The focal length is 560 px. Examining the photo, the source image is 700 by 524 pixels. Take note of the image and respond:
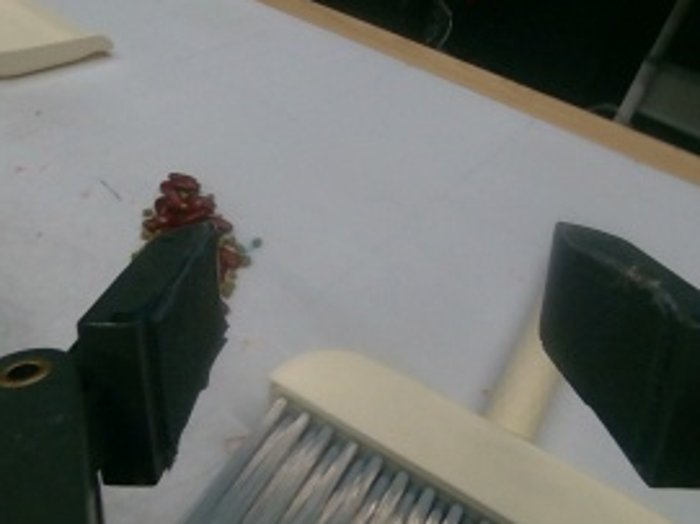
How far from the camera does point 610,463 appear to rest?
22.0cm

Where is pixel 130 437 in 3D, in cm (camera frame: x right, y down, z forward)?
(-2.8, 2.2, 7.1)

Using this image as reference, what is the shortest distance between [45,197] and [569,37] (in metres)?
1.714

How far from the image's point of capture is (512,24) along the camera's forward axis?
1.797 metres

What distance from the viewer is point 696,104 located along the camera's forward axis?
4.870 feet

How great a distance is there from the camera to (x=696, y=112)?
4.902 feet

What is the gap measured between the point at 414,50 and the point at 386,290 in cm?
36.6

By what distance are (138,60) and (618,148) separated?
1.256 feet

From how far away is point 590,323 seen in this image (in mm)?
88

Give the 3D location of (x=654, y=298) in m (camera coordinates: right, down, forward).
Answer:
(0.040, 0.005, 0.074)

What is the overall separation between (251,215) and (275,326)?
78mm

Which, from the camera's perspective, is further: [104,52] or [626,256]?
[104,52]

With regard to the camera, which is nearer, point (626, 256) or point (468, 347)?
point (626, 256)

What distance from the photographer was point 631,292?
0.256ft

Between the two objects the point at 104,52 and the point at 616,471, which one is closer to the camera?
the point at 616,471

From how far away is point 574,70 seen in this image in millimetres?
1675

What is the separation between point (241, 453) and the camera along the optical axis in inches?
7.83
